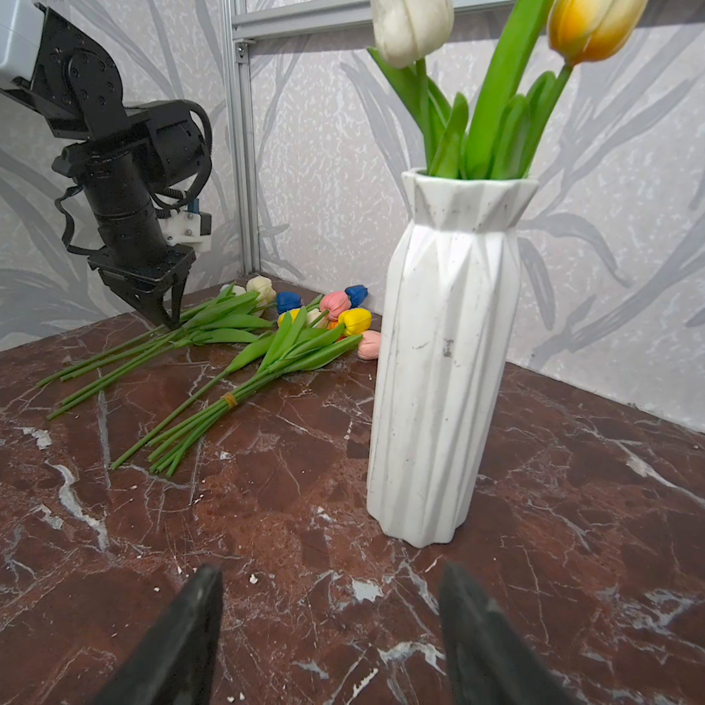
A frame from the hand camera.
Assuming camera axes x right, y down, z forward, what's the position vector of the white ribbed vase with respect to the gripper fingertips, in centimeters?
6.9, -9.7, 11.4
